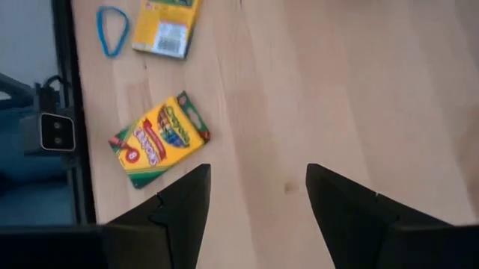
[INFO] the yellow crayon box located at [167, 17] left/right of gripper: left
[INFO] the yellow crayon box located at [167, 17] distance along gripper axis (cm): 24
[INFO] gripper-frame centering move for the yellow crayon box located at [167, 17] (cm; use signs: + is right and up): -10, 8
